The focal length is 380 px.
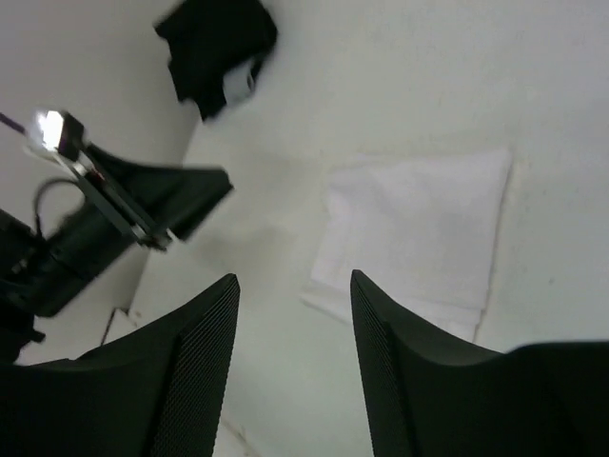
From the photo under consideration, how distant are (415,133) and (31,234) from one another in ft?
1.15

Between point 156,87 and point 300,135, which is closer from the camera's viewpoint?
point 300,135

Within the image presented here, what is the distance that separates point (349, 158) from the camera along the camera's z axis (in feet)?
1.34

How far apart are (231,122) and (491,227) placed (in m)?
0.48

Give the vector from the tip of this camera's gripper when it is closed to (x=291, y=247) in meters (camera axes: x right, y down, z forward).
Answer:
(-0.012, -0.002, 0.286)

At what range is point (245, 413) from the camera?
408mm

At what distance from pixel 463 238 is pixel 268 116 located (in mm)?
363

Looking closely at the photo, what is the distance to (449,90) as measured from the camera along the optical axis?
342 mm

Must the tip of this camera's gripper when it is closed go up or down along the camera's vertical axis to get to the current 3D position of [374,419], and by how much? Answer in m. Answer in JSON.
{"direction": "down", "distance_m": 0.036}

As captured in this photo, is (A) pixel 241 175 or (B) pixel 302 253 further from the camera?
(A) pixel 241 175

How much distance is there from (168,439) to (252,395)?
0.36m

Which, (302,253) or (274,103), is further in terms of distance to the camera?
(274,103)

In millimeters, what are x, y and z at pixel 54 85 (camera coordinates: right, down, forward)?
(-433, -253, 637)

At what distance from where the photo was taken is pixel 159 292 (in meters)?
0.65

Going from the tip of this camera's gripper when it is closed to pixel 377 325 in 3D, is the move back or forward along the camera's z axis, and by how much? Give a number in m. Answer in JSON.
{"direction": "back", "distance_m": 0.049}

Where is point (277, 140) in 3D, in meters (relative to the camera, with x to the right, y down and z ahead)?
(-0.040, -0.127, 0.521)

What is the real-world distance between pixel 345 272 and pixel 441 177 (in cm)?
12.4

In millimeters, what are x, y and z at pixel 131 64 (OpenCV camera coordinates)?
(-337, -324, 715)

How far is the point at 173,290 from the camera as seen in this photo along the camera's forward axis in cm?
61.0

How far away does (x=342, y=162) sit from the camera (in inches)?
16.34

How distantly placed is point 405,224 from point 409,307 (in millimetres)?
74

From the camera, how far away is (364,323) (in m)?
0.12

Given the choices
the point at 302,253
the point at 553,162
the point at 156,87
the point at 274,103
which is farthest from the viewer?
the point at 156,87

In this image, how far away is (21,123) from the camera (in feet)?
2.01

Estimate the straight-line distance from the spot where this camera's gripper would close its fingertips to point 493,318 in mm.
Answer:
181

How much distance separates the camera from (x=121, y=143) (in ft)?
2.37

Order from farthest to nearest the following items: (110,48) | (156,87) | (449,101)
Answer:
(156,87), (110,48), (449,101)
